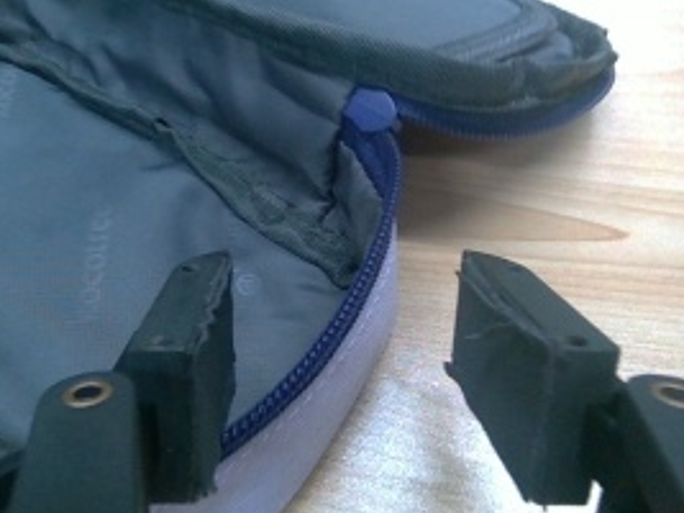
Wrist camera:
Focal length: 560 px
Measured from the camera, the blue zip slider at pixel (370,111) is 5.2 inches away.
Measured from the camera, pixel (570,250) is 6.1 inches away.
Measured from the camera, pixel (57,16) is 7.6 inches away.
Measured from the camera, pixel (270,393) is 3.4 inches away.
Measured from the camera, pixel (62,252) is 6.0 inches away.
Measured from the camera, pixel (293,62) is 5.7 inches away.
